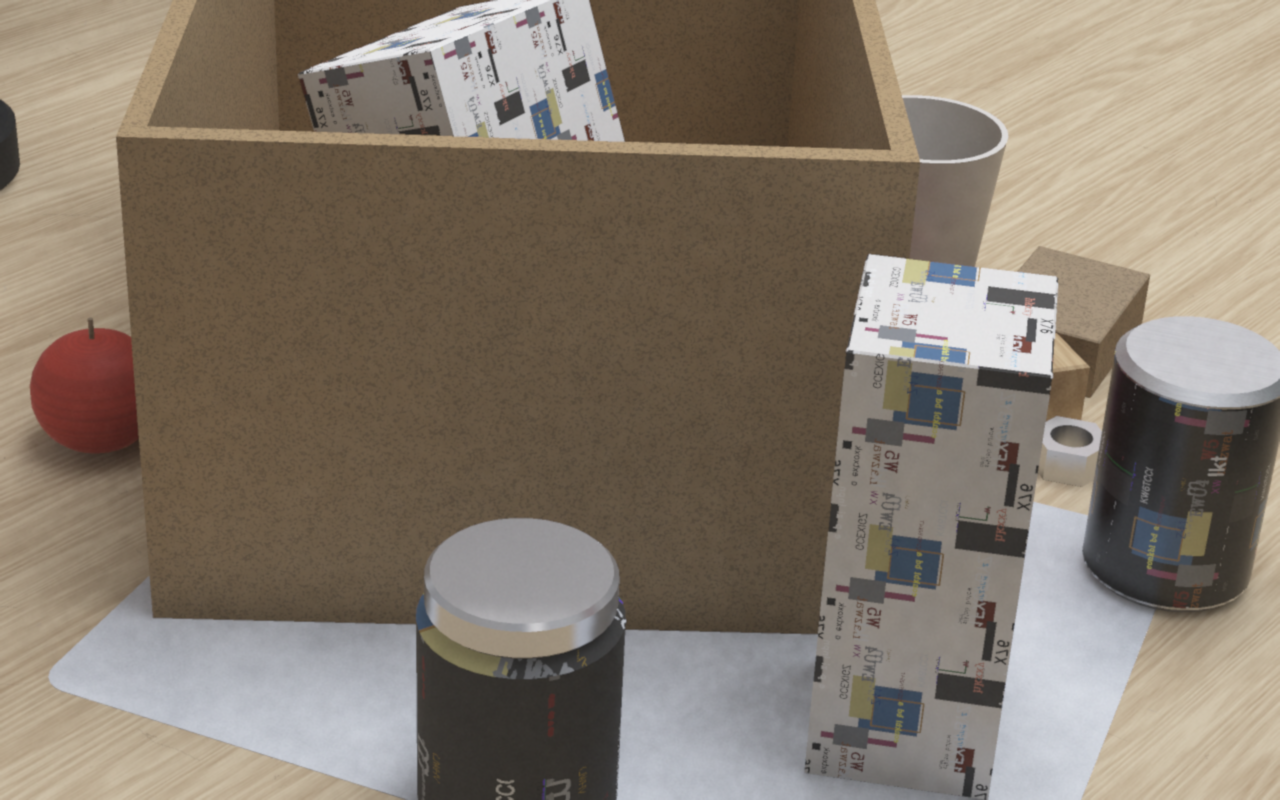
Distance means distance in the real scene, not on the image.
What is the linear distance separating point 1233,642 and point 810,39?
38.5cm

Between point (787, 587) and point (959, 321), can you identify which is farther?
point (787, 587)

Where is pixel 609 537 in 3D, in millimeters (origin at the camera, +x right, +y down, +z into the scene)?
(-13, 57, 975)

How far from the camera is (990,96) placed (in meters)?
1.507

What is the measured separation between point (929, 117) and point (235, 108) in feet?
1.159

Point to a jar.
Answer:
[519, 665]

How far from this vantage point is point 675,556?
38.58 inches

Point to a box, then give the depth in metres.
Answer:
[929,522], 0.855 metres

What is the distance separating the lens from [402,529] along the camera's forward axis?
0.971m

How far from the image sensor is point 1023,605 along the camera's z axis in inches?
40.40

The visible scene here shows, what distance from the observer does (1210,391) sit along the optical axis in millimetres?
972

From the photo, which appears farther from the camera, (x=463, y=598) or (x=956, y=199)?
(x=956, y=199)

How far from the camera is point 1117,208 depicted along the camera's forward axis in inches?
54.05

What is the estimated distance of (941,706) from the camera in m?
0.894

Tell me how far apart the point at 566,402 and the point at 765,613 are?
132 millimetres

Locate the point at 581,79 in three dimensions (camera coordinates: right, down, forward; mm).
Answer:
(-25, -139, 1032)

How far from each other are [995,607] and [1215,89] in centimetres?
75.9

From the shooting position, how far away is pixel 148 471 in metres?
0.955

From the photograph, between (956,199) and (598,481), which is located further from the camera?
(956,199)
